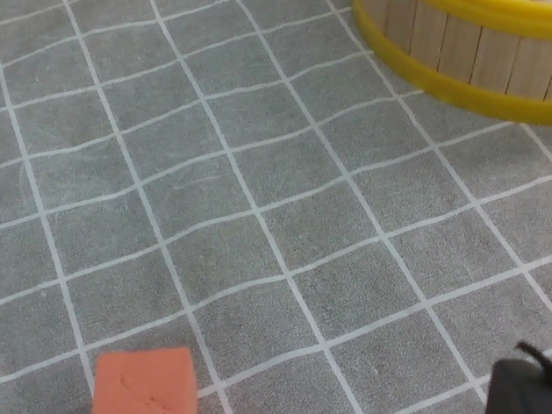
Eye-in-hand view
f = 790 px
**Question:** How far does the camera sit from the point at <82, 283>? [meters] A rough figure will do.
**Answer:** approx. 0.36m

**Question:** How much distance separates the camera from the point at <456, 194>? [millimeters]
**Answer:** approx. 383mm

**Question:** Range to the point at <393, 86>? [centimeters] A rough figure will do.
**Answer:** approx. 43cm

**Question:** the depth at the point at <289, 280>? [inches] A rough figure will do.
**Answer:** approx. 14in

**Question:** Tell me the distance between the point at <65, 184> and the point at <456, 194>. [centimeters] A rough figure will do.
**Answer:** approx. 19cm

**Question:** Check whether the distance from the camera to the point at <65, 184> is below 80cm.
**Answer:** yes

